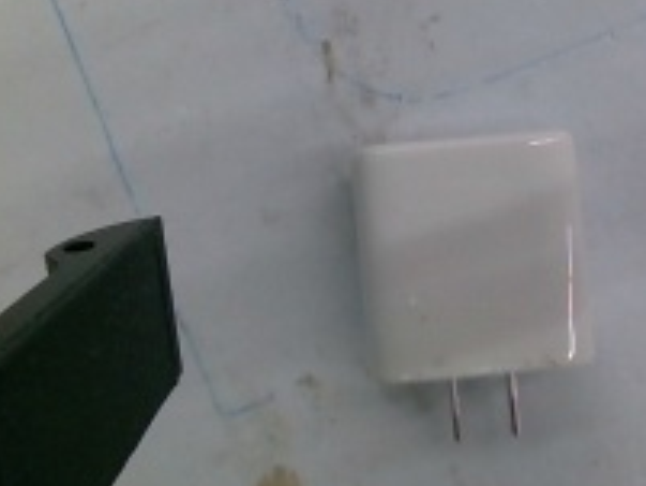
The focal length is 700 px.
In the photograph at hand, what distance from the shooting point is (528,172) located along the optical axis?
138 millimetres

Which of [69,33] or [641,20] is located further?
[69,33]

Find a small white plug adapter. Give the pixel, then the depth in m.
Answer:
(467,252), 0.140 m

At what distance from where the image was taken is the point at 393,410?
0.546 feet

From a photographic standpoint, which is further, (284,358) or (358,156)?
(284,358)

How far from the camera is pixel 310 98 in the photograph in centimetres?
17.0

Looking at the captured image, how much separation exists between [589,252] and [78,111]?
0.419 feet

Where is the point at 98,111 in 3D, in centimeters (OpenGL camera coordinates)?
(-5.3, 3.2, -17.8)

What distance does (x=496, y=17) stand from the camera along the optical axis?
0.164 meters

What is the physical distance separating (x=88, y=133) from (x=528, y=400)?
124mm

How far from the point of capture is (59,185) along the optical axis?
0.587ft

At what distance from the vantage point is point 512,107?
16.3 cm

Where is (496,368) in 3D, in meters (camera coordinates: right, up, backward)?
(0.035, -0.025, -0.137)

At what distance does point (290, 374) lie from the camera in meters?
0.170

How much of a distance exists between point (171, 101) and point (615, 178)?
10.9cm

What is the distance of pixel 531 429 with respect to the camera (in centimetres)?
16.2

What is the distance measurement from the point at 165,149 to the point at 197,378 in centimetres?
5.5
